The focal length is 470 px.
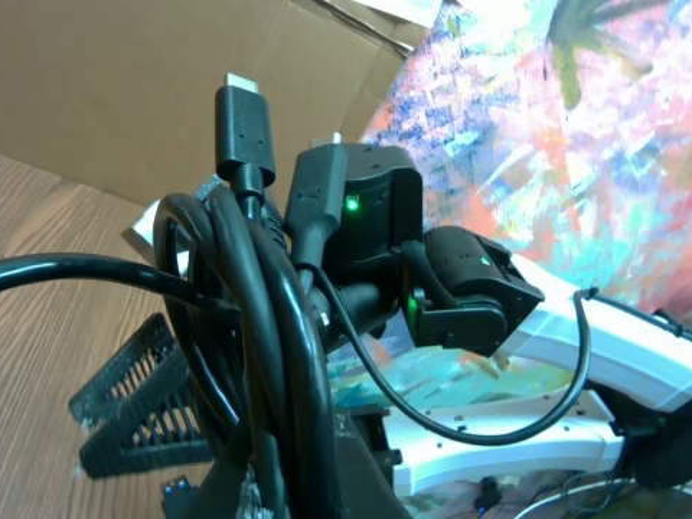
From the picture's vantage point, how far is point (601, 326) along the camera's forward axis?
349mm

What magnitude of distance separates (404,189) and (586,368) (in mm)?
195

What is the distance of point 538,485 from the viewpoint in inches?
54.46

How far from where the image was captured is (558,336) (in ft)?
1.10

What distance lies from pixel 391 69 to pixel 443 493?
1.41 m

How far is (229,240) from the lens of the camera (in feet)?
0.28

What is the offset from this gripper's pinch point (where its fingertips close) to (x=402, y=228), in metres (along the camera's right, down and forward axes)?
(0.043, -0.053, 0.196)

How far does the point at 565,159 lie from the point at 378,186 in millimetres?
823

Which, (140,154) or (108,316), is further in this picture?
(140,154)

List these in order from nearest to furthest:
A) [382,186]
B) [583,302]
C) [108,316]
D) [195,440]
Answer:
[195,440] → [382,186] → [583,302] → [108,316]

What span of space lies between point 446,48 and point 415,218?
60.9cm

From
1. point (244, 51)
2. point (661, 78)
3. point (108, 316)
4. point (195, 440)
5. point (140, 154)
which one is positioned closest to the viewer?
point (195, 440)

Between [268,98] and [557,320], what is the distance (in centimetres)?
59.1

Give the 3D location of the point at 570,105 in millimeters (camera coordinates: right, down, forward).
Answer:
(411, -284, 899)

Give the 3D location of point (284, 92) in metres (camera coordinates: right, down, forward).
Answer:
(-0.101, -0.271, 0.758)

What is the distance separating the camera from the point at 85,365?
50.2 cm

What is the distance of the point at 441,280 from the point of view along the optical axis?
0.970 feet

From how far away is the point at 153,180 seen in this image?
797 mm

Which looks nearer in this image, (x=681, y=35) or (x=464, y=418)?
(x=464, y=418)

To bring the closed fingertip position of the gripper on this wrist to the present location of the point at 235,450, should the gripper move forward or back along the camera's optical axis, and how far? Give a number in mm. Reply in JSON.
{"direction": "back", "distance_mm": 24}

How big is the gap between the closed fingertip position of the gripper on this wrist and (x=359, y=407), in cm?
34.8

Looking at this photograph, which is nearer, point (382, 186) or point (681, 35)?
point (382, 186)

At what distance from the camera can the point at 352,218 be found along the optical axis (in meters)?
0.27

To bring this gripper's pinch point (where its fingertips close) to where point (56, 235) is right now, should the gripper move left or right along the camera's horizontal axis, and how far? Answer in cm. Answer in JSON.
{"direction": "left", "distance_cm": 40.9}

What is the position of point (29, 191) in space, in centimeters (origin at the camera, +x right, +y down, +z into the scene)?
(-49.4, -10.7, 68.7)

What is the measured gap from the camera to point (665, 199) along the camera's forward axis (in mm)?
1072

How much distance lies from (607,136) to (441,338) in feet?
2.77
